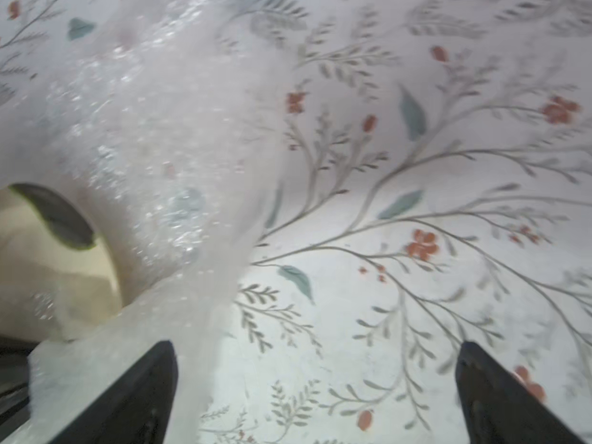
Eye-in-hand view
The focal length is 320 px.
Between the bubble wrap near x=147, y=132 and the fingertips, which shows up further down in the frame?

The fingertips.

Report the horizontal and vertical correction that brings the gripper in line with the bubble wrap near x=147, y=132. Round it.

Left: 12cm and up: 1cm.

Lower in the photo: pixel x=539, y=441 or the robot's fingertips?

Pixel x=539, y=441.

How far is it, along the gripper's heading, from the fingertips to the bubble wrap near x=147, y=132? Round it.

15cm.

